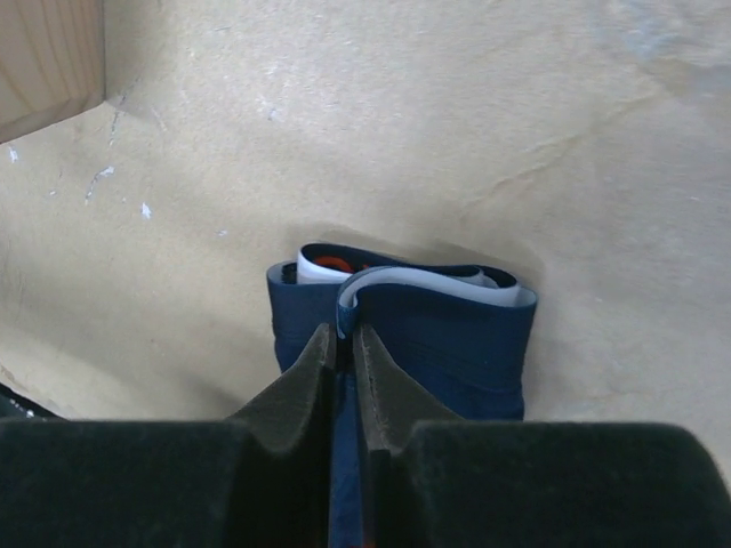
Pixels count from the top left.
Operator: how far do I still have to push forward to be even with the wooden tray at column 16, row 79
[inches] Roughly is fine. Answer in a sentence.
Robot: The forward distance from the fingertips along the tool axis to the wooden tray at column 16, row 79 is 2 in.
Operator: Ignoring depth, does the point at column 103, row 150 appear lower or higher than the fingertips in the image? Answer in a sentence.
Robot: In the image, the point at column 103, row 150 appears higher than the fingertips.
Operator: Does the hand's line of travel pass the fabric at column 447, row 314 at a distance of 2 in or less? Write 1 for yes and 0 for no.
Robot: 1
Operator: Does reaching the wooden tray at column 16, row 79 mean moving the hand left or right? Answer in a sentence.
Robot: The wooden tray at column 16, row 79 lies to the gripper's left.
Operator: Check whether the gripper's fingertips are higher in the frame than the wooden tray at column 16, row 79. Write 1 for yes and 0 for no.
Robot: 0.
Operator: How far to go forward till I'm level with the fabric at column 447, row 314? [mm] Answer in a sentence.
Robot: Projected onto the approach axis, the distance from the fingertips to the fabric at column 447, row 314 comes to 9 mm.
